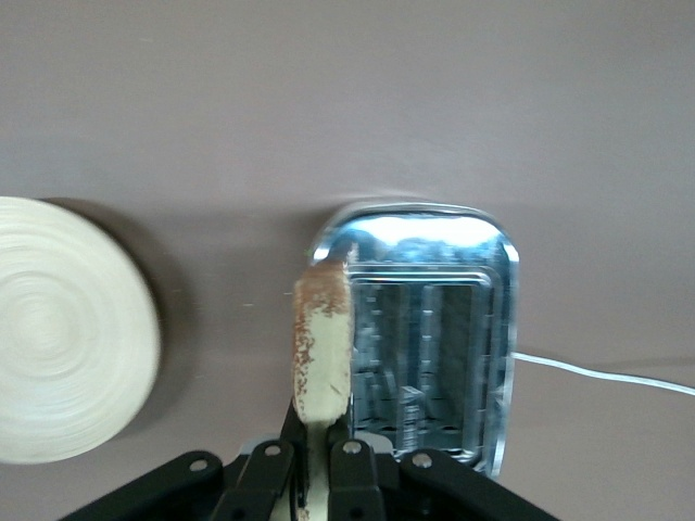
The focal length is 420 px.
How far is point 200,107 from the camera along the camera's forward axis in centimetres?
45.2

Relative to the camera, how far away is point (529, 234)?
0.479 metres

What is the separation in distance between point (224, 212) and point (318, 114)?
150 mm

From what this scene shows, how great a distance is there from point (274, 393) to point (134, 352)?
0.166 m

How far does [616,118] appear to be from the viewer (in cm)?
45.9

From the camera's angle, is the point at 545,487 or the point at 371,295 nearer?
the point at 371,295

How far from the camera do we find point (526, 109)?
45.6 centimetres

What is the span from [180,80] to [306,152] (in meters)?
0.154

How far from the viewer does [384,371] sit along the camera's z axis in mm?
383

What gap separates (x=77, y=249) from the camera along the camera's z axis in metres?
0.448

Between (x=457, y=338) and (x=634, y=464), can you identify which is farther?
(x=634, y=464)

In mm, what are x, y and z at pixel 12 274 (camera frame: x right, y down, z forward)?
(-376, 13, 464)

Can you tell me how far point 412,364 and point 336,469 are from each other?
0.718ft

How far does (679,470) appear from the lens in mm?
532

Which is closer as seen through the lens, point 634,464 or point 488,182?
point 488,182

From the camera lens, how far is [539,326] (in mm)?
498

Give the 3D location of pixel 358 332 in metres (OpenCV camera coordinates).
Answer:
(0.008, 0.065, 0.390)

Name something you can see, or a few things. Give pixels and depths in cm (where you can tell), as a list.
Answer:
- toast (323, 345): 12.6 cm
- white cable (603, 375)
